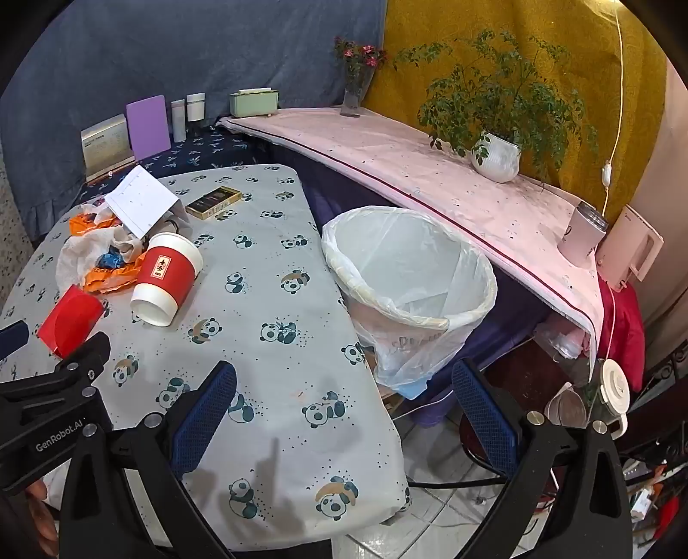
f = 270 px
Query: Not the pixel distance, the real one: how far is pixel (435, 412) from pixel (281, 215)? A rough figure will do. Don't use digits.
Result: seven hundred fifty-nine millimetres
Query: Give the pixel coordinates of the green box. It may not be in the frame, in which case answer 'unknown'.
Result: (254, 102)
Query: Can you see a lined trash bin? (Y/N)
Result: Y
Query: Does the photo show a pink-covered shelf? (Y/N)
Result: Y
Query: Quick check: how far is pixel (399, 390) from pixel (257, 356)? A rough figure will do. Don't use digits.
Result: one hundred ninety-six millimetres
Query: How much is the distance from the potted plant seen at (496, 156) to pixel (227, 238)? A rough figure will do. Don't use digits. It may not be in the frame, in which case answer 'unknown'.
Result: seven hundred twenty-two millimetres
